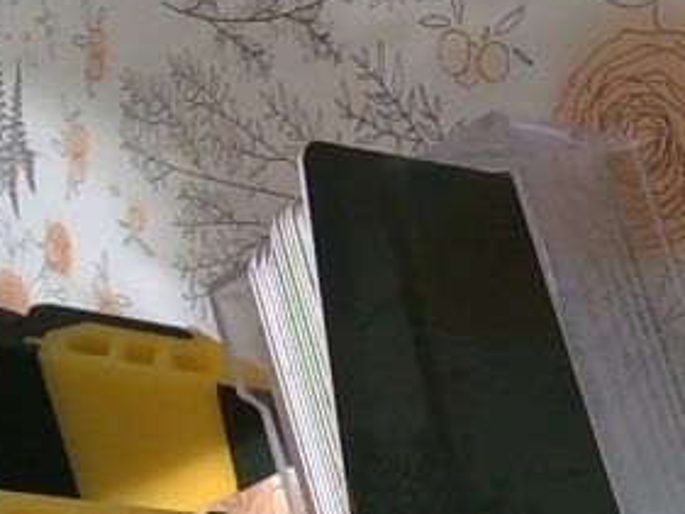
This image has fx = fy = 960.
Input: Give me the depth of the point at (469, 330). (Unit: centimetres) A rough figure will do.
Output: The camera sees the point at (469, 330) at a depth of 12 cm.
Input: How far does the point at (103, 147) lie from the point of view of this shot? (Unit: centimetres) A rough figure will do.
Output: Seen from the camera, the point at (103, 147) lies at a depth of 31 cm.
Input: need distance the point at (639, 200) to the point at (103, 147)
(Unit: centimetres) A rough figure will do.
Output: distance from the point at (639, 200) to the point at (103, 147) is roughly 20 cm
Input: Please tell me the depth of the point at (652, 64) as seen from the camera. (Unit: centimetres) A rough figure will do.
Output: From the lens, the point at (652, 64) is about 17 cm away.
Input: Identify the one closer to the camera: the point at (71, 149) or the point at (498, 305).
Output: Between the point at (71, 149) and the point at (498, 305), the lens is nearest to the point at (498, 305).
